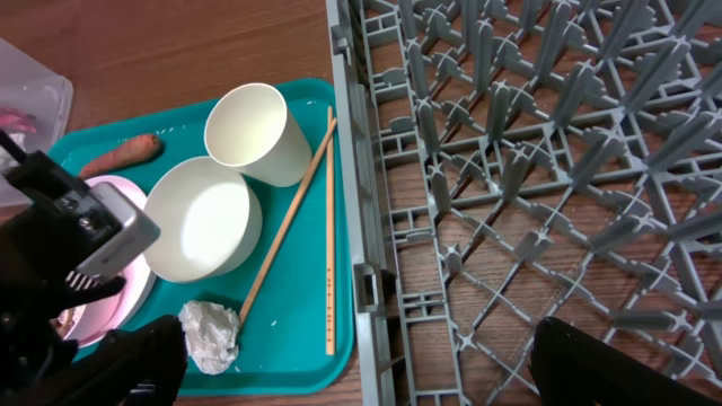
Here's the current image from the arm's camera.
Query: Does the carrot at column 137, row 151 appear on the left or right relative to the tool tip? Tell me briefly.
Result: The carrot at column 137, row 151? left.
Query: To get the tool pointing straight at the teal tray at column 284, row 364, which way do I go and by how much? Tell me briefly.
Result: Roughly 6.5 centimetres left and 19.2 centimetres down.
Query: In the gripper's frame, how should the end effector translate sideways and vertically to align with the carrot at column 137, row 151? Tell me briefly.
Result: You'd move 25.3 centimetres left and 4.9 centimetres down.
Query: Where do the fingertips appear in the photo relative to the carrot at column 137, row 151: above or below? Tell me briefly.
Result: In the photo, the fingertips are below the carrot at column 137, row 151.
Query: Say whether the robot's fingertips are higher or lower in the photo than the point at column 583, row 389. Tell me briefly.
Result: The robot's fingertips are higher in the photo.
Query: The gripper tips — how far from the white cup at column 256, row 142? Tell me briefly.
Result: The white cup at column 256, row 142 is 28.3 centimetres away.
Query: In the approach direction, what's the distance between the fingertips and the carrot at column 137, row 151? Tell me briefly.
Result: About 32.6 centimetres, forward only.
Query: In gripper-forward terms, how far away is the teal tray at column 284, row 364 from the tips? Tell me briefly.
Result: 15.9 centimetres ahead.
